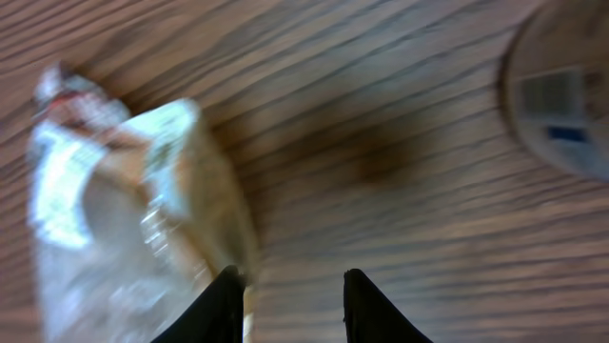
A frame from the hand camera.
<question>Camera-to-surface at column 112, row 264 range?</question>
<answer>152 mm.</answer>
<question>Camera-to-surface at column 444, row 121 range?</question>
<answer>120 mm.</answer>
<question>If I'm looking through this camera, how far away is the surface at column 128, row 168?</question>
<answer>132 mm.</answer>
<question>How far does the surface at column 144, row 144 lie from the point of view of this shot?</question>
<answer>133 mm.</answer>
